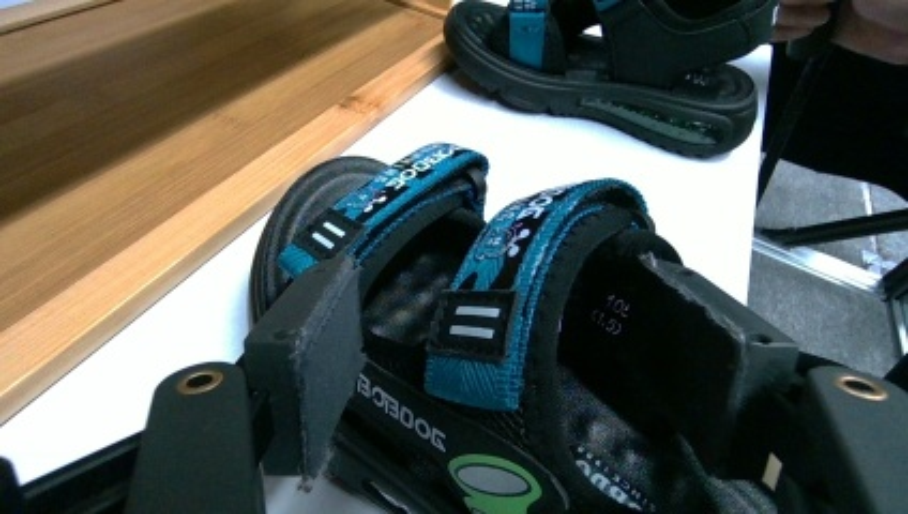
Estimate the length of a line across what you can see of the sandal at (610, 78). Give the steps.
Real span ~ 16.7 cm
Opposite edges: (472, 78), (748, 78)
Apparent span = 748 - 472 = 276 px
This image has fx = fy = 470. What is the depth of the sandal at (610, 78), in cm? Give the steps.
Depth = focal length * real span / apparent span = 470 * 16.7 / 276 = 28.4 cm
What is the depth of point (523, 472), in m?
0.090
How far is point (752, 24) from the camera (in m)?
0.238
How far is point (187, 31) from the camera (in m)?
0.291
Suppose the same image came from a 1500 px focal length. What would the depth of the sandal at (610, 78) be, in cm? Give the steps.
Depth = focal length * real span / apparent span = 1500 * 16.7 / 276 = 90.8 cm
